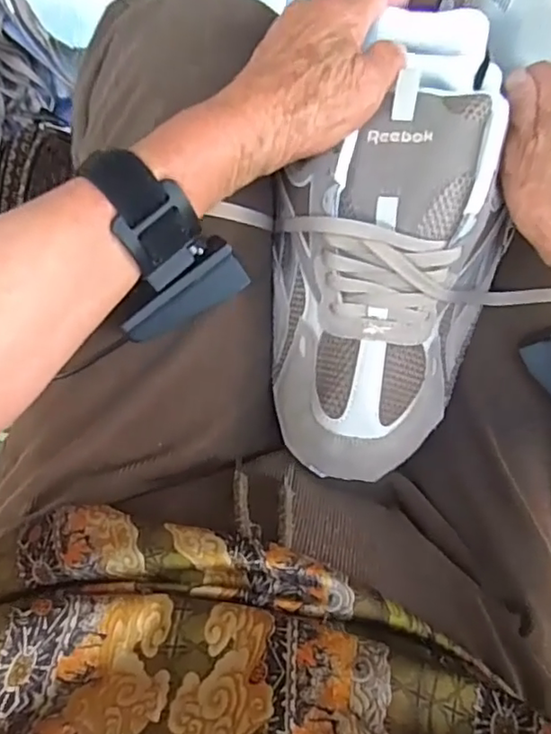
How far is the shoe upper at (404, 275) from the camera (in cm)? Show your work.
Edges: (389, 11), (389, 473)
Actual size ≈ 25.7 cm
Size in the image = 473 − 11 = 462 px
Focal length ≈ 590 px
Depth = focal length × actual size ÷ size in the image = 590 × 25.7 ÷ 462 = 32.8 cm
